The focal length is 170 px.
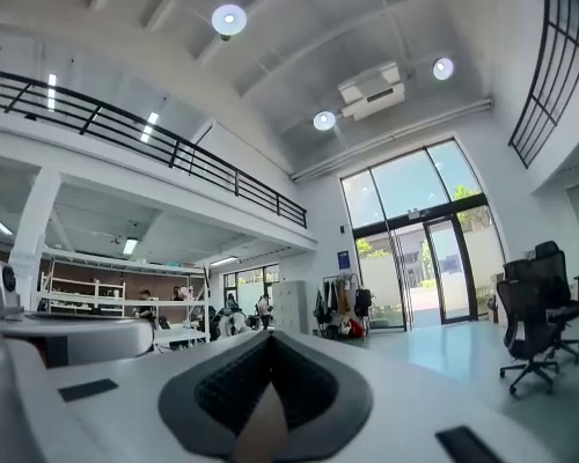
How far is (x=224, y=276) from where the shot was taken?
6.873 meters

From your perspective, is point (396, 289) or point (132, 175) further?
point (396, 289)

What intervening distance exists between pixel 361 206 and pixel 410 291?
2.594 meters

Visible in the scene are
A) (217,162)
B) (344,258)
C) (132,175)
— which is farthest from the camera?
(344,258)

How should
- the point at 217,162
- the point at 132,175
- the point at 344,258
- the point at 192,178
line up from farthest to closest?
the point at 344,258
the point at 217,162
the point at 192,178
the point at 132,175

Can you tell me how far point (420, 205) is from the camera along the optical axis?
394.9 centimetres

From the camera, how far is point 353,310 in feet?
12.699

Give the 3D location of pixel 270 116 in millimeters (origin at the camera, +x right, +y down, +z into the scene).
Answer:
(-499, -3399, 4598)

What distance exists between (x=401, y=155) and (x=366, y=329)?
4.810 m

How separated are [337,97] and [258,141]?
8.317 ft

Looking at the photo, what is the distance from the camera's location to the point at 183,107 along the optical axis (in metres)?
3.813

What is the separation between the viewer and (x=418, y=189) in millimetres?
4053

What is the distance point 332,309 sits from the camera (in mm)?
3904

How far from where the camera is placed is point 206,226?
3.304 meters

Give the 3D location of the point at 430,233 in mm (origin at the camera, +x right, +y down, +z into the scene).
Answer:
(3475, 1, 3716)

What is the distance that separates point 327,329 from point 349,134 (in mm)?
5603

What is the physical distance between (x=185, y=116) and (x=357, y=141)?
5.069 meters

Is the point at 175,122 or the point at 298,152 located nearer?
the point at 175,122

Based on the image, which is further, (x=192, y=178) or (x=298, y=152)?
(x=298, y=152)

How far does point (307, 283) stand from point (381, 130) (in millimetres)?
4908

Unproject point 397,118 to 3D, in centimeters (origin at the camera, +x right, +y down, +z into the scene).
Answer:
(311.7, -321.0, 412.6)

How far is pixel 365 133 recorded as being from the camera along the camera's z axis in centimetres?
464.1

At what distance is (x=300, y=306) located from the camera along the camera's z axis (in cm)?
450.9
